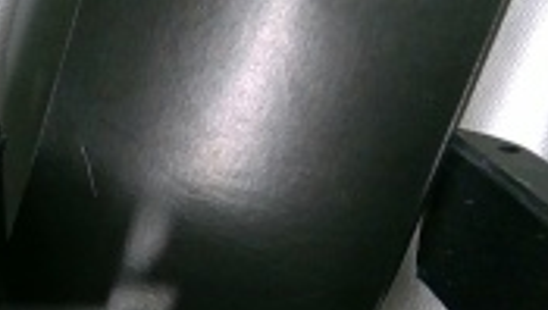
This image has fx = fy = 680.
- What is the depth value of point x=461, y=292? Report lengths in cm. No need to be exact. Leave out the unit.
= 9
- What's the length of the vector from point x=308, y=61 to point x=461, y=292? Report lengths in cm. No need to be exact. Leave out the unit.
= 4
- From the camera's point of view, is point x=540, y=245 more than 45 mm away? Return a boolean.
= true
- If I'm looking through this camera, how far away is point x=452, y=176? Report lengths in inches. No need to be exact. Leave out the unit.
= 4
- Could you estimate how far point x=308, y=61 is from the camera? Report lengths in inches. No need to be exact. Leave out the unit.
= 3
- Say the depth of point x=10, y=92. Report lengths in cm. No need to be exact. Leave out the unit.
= 9
